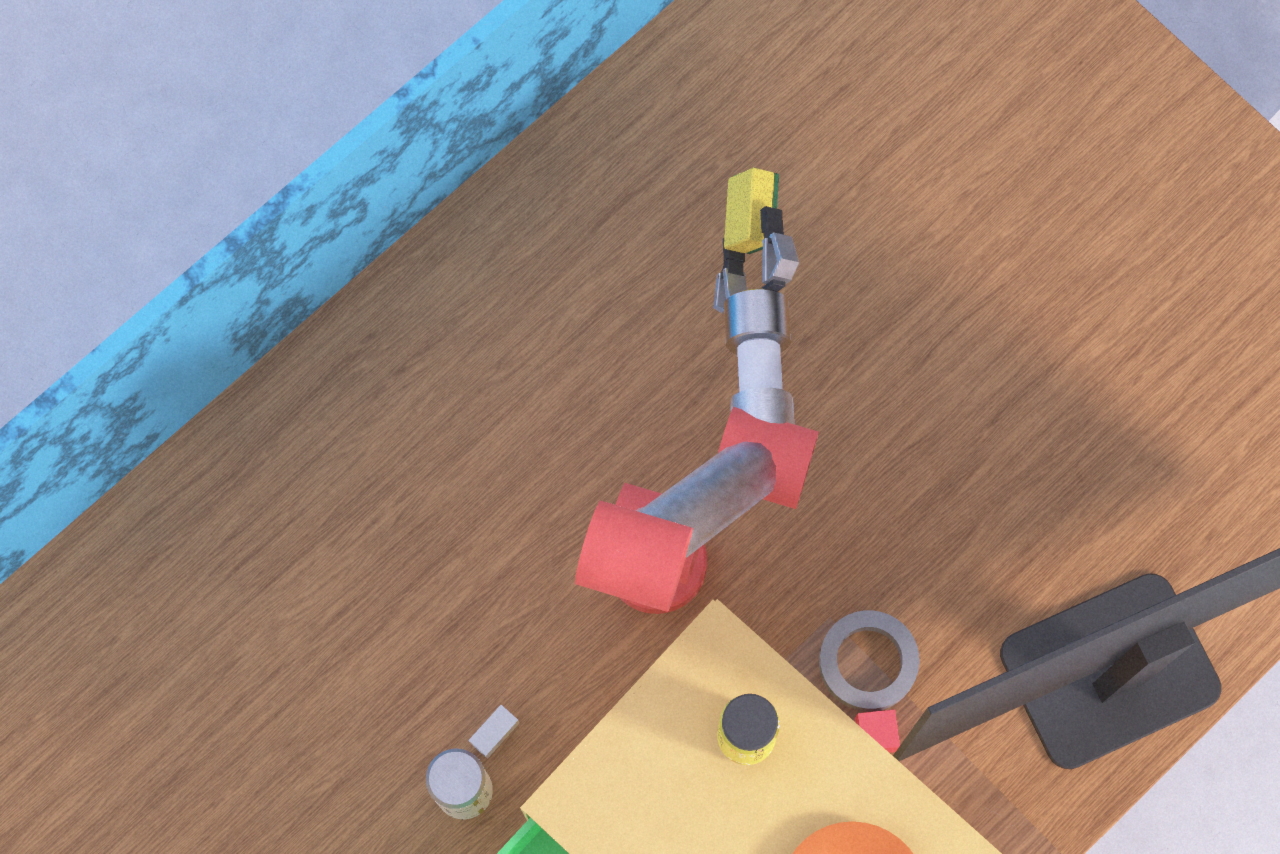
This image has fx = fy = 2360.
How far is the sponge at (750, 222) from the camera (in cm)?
266.5
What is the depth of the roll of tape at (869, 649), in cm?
273.4
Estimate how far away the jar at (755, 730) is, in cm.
232.0
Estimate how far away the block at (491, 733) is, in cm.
269.7
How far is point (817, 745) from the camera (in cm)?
248.0
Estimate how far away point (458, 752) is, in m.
2.604
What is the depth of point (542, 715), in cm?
273.6
